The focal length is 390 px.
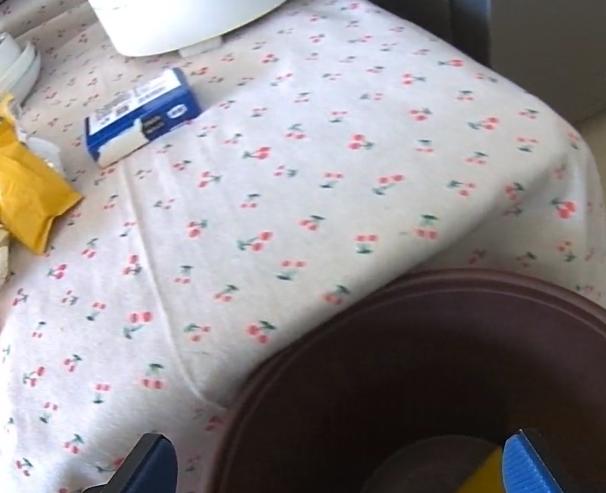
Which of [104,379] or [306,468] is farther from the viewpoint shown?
[306,468]

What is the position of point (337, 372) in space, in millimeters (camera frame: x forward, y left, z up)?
(254, -19, -72)

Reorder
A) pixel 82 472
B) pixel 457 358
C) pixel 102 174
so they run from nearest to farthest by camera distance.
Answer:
pixel 82 472 < pixel 457 358 < pixel 102 174

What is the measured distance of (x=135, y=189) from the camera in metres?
0.303

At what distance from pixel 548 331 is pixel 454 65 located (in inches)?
7.67

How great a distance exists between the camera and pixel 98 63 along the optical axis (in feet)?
1.559

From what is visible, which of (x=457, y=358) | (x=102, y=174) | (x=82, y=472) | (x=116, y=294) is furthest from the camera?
(x=102, y=174)

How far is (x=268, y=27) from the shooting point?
0.407 meters

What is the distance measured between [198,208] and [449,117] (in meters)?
0.163

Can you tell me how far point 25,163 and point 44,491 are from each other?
0.766 feet

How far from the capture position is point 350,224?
23.4 centimetres

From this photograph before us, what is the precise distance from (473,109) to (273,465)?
25.1 cm

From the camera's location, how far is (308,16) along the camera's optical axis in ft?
1.323

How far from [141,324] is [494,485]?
36.3 centimetres

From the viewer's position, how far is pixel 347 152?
0.269 meters

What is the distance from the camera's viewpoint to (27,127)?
1.436 ft

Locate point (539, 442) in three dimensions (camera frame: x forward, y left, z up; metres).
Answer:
(0.091, -0.056, -0.046)

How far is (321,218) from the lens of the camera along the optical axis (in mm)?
241

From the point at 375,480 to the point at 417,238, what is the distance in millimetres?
309

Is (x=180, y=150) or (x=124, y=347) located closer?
(x=124, y=347)

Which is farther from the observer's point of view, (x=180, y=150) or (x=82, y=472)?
(x=180, y=150)

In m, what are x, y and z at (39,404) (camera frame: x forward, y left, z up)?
(0.217, 0.151, -0.083)

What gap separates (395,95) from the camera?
11.53 inches
